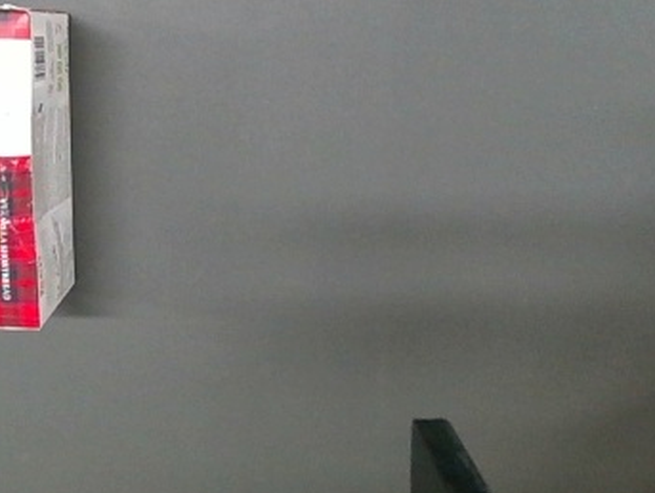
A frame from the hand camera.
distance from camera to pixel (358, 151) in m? Somewhere near 0.55 metres.
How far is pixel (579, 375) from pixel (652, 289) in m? Approximately 0.09 metres.
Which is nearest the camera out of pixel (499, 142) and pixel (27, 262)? Pretty sure it's pixel (27, 262).
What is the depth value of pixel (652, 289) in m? Estimated at 0.61 metres.
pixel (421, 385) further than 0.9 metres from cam No
